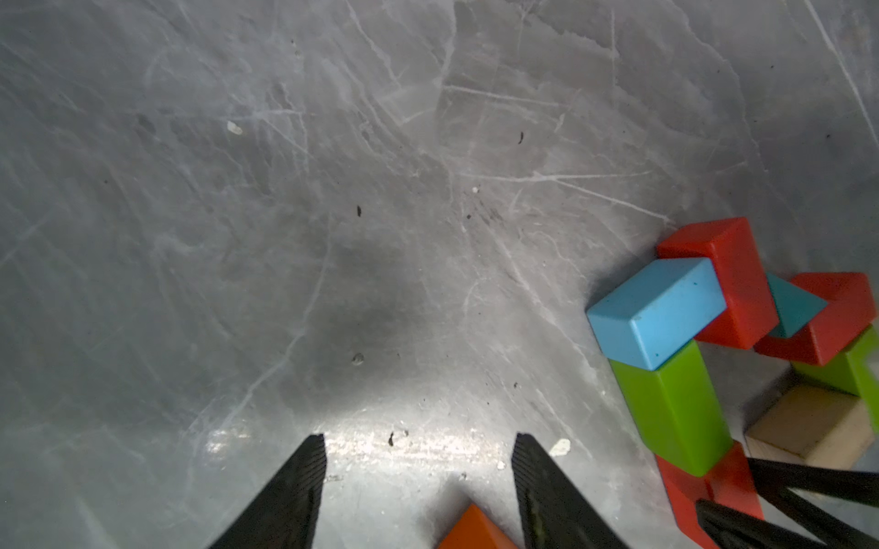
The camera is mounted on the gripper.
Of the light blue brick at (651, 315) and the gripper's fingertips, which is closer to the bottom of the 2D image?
the gripper's fingertips
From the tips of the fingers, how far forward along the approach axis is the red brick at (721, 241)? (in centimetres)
8.3
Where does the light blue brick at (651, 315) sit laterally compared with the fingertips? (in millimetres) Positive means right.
105
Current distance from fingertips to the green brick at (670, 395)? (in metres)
0.128
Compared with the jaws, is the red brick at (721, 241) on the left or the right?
right
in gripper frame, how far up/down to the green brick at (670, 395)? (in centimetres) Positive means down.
2.8
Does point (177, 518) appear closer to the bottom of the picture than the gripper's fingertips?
yes
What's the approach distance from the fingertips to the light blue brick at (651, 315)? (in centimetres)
5.9
